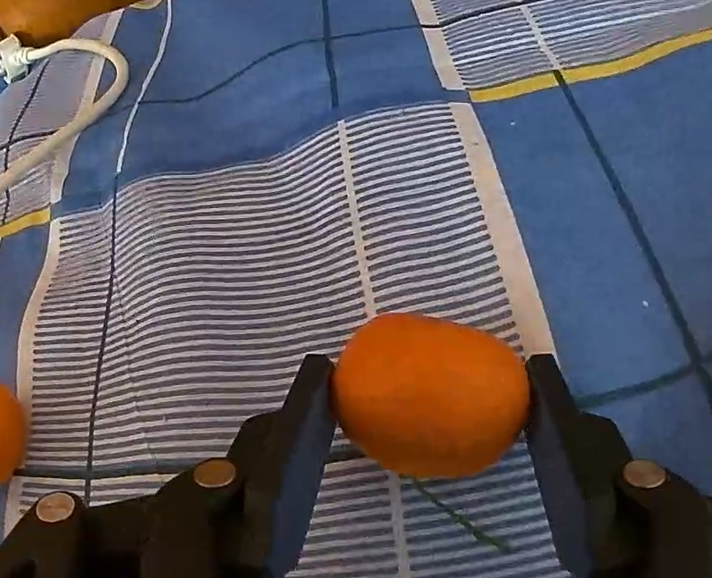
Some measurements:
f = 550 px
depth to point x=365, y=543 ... 12 centimetres
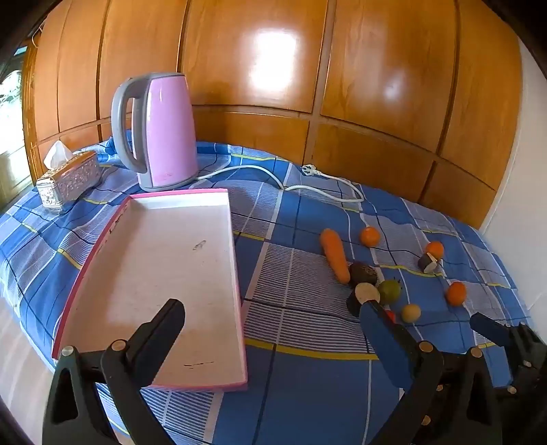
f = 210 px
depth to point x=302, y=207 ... 37 centimetres
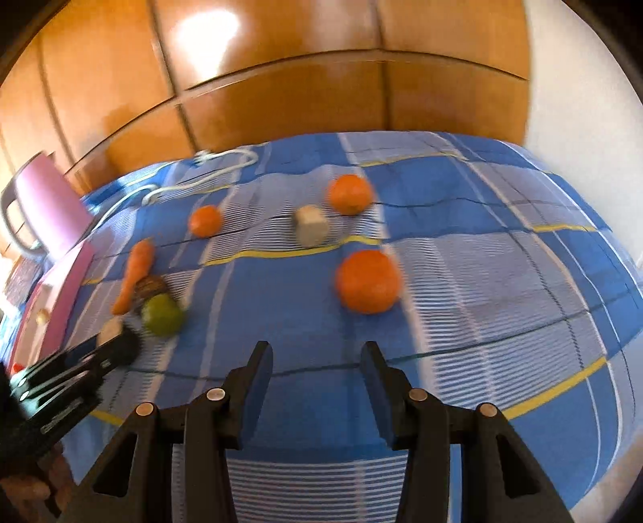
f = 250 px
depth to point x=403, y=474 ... 9 centimetres
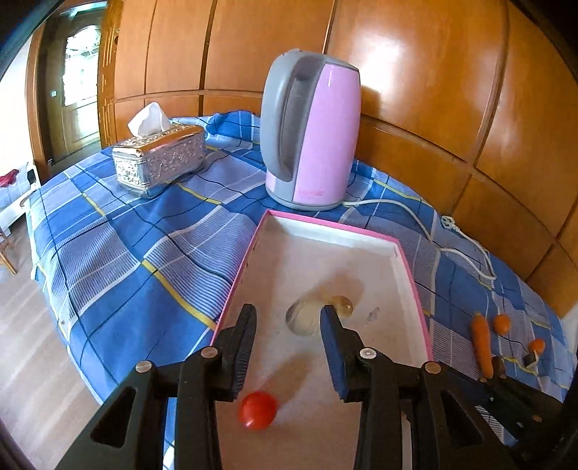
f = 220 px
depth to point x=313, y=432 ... 13 centimetres
